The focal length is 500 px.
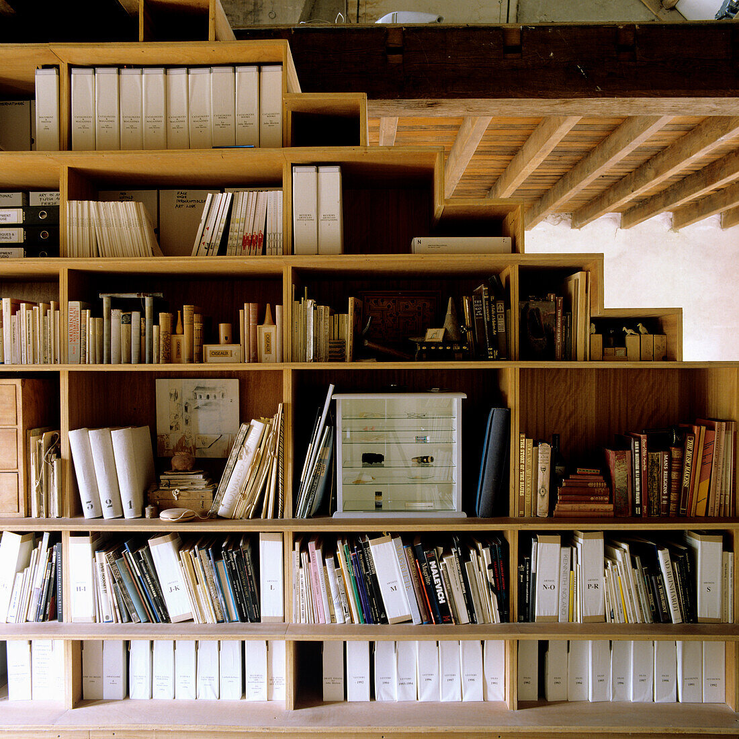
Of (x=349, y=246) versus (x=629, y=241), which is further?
(x=629, y=241)

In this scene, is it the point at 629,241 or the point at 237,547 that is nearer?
the point at 237,547

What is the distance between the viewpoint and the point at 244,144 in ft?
5.63

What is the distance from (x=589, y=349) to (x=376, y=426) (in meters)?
0.77

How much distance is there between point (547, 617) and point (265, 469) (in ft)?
3.54

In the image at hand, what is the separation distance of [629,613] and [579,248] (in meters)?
3.66

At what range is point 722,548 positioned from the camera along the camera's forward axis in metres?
1.71

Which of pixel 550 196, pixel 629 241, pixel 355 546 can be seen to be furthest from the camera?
pixel 629 241

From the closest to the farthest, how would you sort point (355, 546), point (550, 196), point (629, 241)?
1. point (355, 546)
2. point (550, 196)
3. point (629, 241)

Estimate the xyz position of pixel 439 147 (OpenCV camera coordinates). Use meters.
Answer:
(0.23, -0.72, 1.63)

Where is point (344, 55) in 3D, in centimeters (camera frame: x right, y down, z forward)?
(-9, -117, 185)

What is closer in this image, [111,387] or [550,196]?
[111,387]

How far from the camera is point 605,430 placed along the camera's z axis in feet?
6.40

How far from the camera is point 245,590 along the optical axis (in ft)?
5.58

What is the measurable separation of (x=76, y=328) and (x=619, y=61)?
2.16 meters

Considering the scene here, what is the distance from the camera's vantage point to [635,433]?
5.87 ft

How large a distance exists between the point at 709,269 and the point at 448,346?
4.21 metres

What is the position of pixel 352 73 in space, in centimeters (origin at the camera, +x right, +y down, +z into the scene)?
(-6, -110, 185)

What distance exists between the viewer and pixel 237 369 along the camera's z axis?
1.65m

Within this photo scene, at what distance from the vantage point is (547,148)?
2.43 metres

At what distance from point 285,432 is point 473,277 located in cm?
93

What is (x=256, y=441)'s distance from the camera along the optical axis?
172cm

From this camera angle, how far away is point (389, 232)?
1.99m
